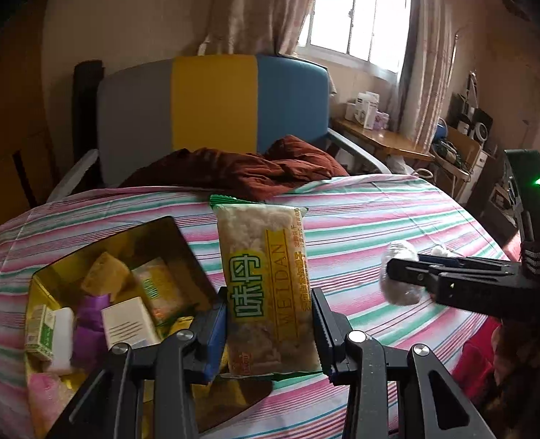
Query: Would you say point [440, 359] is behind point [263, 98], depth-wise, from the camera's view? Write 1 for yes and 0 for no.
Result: 0
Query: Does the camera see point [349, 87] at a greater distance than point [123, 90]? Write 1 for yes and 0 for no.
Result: 1
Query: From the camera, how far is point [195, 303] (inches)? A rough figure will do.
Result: 10
